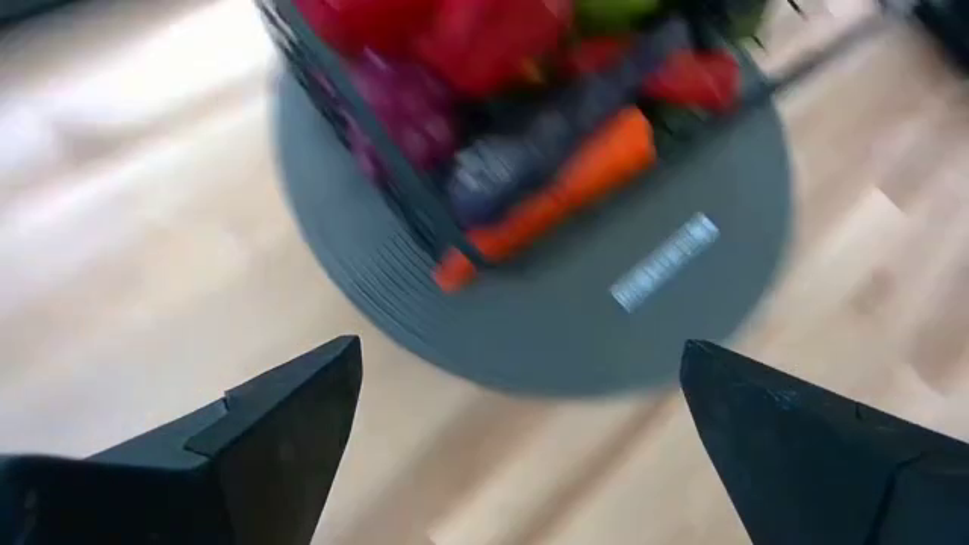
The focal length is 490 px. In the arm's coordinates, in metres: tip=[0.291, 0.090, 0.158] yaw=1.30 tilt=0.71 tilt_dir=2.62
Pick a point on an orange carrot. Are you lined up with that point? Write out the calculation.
Orange carrot: pixel (560, 191)
Spot straight below the gripper: (441, 411)
Error right in the image ≈ 0.051 m
Error up in the image ≈ 0.108 m
Image right, in the arm's axes = (cos(yaw), sin(yaw)) = (cos(1.30), sin(1.30)) = (0.267, 0.964)
Image up, in the arm's axes = (-sin(yaw), cos(yaw)) = (-0.964, 0.267)
Move = error right × image right + error up × image up = 0.051 × (0.267, 0.964) + 0.108 × (-0.964, 0.267) = (-0.090, 0.078) m
Target = tip + move = (0.291, 0.090) + (-0.090, 0.078) = (0.201, 0.168) m
Distance to move = √((-0.090)² + 0.078²) = 0.119 m
Lined up (within 0.02 m)? 0.119 ≥ 0.02, so no
